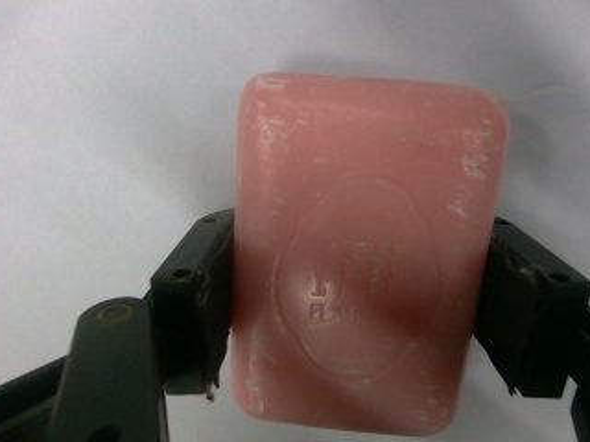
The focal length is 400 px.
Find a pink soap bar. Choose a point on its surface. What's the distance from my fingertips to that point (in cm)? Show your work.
Where the fingertips would meet: pixel (340, 244), depth ~ 11.2 cm
Pink soap bar: pixel (373, 153), depth ~ 6.5 cm
Forward = object depth - fingertip depth = 6.5 - 11.2 = -4.7 cm
Right of the fingertips ~ 0.2 cm
Down from the fingertips ~ -1.7 cm
Total distance = sqrt(forward**2 + right**2 + down**2) = sqrt((-4.7)**2 + 0.2**2 + (-1.7)**2) = 5.0 cm
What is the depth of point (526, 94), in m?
0.098
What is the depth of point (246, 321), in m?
0.075
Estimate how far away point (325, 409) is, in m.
0.076
